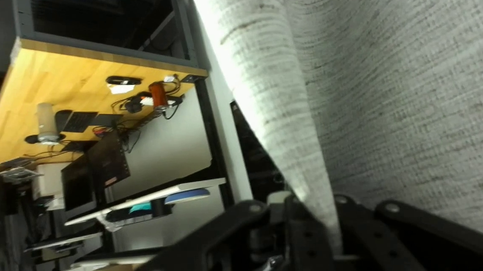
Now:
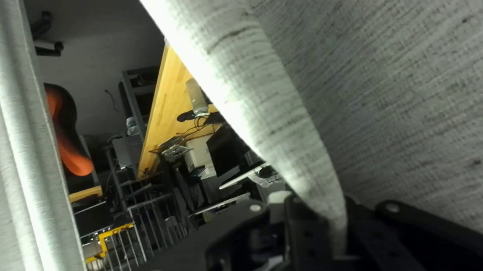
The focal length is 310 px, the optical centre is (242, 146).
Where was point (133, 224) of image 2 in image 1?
out of view
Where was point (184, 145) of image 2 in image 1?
[32, 169]
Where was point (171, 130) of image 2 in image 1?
[17, 150]
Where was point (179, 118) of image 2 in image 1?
[27, 139]
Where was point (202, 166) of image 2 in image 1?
[51, 196]
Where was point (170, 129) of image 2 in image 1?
[15, 149]
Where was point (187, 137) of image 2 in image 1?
[40, 161]
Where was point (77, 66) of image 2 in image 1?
out of view
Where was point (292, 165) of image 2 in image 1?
moved
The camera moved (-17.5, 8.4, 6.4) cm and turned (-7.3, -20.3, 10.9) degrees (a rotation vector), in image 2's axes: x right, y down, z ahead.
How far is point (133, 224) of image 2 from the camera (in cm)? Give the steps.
In image 1: out of view, so can't triangulate
Depth by eye: about 431.1 cm
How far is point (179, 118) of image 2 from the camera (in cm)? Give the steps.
In image 1: (27, 139)
Lens distortion: small
Without the rotation = (27, 139) rotated by (7.3, 20.3, -10.9) degrees = (160, 129)
Disparity in x = 160 - 179 = -19 px
Pixels from centre = 160 - 242 = -82 px
Depth = (focal length * move right - pixels from centre * move ahead) / disparity = (310 * (-17.5) - (-82) * 6.4) / (-19) = (-5425 - (-524.8)) / (-19) = -4900.2 / (-19) = 257.9 cm
